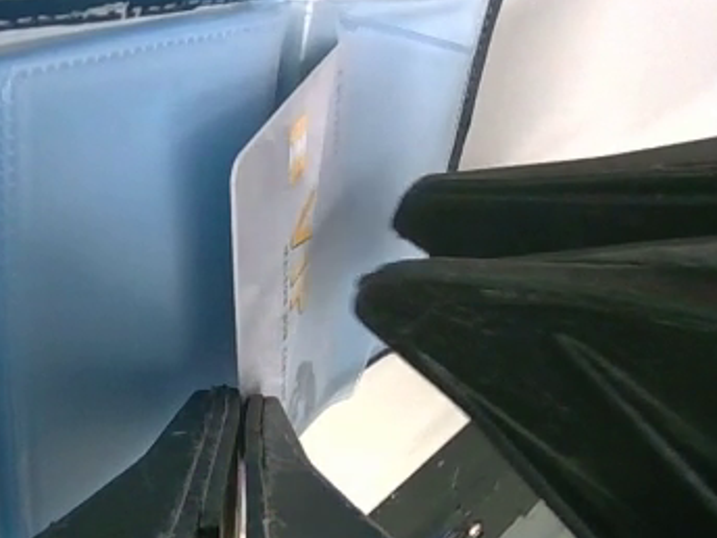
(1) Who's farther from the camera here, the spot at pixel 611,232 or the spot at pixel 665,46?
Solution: spot at pixel 665,46
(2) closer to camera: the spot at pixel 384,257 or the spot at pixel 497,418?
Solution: spot at pixel 497,418
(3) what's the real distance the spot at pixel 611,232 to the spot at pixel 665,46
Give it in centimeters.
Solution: 18.7
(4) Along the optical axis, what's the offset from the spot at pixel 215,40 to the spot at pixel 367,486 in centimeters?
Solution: 14.5
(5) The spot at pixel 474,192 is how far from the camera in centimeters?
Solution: 17.2
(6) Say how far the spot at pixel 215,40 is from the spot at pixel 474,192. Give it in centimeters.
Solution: 6.7
